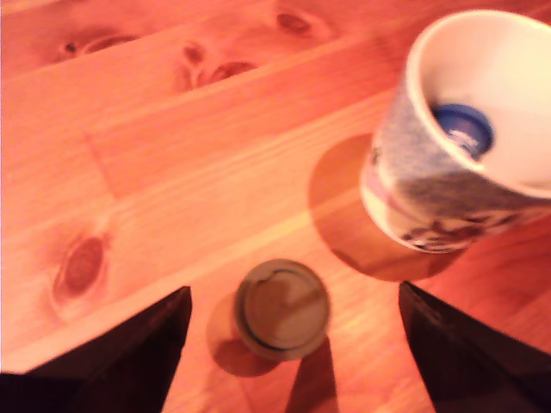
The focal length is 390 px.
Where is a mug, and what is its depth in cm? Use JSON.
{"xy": [430, 181], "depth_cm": 14.3}
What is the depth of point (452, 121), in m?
0.187
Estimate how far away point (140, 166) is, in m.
0.199
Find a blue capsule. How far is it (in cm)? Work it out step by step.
Pixel: (463, 130)
Opposite edges: (443, 104), (490, 148)
Span in pixels = sqrt((490 - 443)^2 + (148 - 104)^2) = 64 px
Real span: about 3.2 cm
Distance = focal length * real span / span in pixels = 390 * 3.2 / 64 = 19.5 cm
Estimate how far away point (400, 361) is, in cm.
17.6
